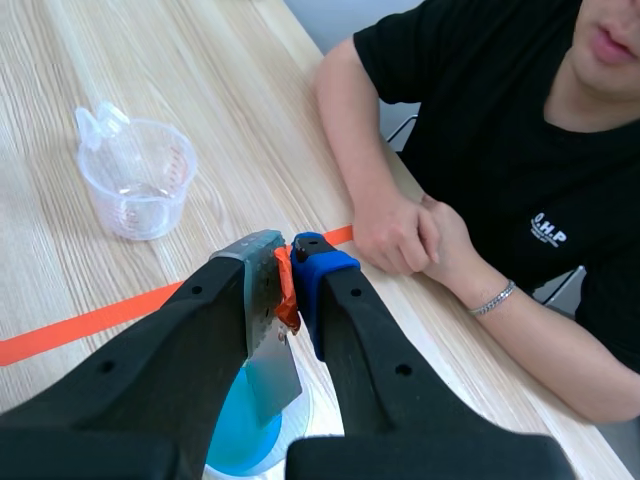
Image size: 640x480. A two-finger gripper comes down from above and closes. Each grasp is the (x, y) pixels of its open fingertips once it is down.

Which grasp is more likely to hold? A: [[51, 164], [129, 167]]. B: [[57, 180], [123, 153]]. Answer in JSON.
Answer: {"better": "A", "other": "finger_hits_object"}

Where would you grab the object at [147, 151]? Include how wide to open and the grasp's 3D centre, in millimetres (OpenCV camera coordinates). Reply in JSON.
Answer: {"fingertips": [[99, 237], [126, 188]], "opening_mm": 54, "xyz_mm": [-181, -22, 332]}

